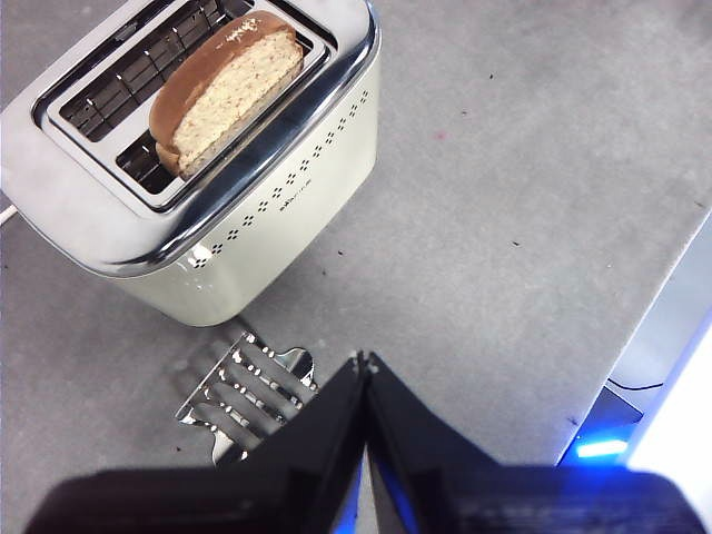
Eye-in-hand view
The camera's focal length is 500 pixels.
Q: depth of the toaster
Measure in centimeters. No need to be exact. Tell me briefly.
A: From the lens, the toaster is about 30cm away.
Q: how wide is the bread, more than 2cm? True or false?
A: true
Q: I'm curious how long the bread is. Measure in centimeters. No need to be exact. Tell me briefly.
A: Along its longest axis, the bread measures 10cm.
